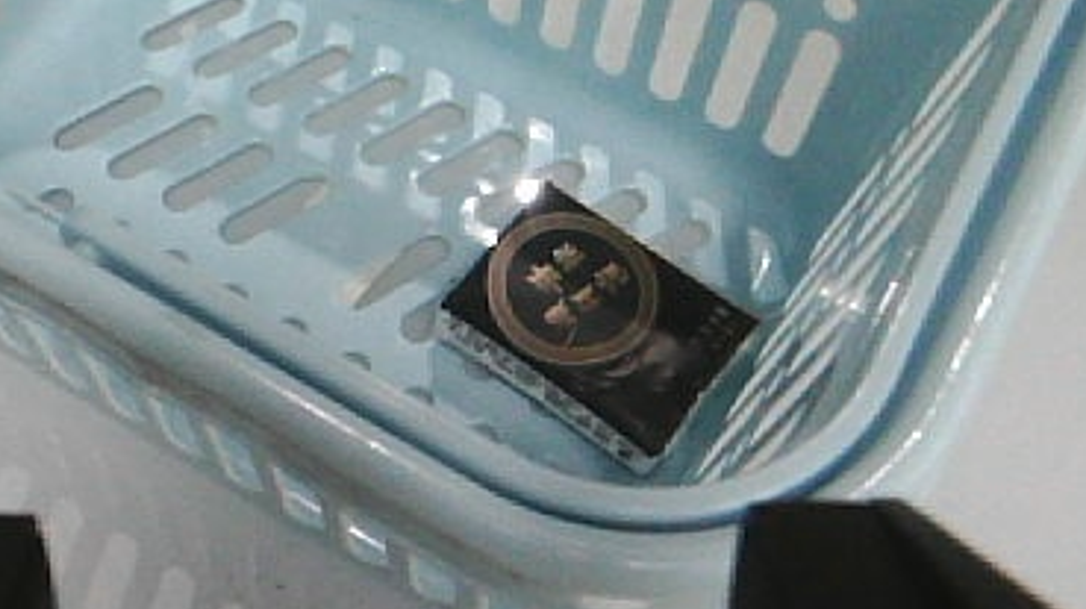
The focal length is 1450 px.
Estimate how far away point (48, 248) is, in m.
0.243
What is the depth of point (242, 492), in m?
0.409
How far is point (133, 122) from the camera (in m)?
0.469
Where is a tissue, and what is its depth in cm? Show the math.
Position in the image: (598, 316)
Endpoints: (486, 251), (698, 395)
Apparent size = sqrt((698 - 486)**2 + (395 - 251)**2) = 256 px
Actual size ~ 7.0 cm
Depth = focal length * actual size / apparent size = 1450 * 7.0 / 256 = 39.6 cm
